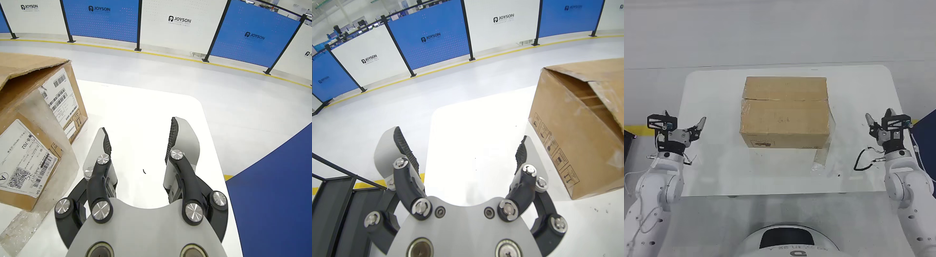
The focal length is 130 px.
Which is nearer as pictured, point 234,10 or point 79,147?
point 79,147

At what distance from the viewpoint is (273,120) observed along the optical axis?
5.541ft

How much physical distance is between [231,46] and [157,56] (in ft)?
4.88

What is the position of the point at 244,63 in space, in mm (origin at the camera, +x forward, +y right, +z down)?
(2699, 1842, -1371)

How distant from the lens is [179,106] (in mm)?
456

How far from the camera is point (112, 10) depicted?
2178 millimetres

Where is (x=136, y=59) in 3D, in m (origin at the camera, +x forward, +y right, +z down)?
(2.311, -0.387, -1.237)

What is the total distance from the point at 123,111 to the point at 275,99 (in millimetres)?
2671

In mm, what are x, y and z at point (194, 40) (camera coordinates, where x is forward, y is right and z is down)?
(2454, 701, -1694)

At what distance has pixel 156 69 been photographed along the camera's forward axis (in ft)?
6.96

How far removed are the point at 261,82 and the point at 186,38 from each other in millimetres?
1649

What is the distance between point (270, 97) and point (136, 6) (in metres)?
2.73

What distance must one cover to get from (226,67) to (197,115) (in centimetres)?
283.2

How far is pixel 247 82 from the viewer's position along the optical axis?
2.31m

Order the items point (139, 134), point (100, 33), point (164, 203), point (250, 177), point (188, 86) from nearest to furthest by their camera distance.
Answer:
point (164, 203)
point (139, 134)
point (250, 177)
point (188, 86)
point (100, 33)

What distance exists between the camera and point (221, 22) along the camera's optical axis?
222.7 centimetres

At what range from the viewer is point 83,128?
33.3 cm

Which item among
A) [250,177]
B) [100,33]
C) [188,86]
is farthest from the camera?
[100,33]

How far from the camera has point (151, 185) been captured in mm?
267

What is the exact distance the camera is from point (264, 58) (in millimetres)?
2584

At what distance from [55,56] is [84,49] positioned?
1.613ft

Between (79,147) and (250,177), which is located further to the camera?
(250,177)
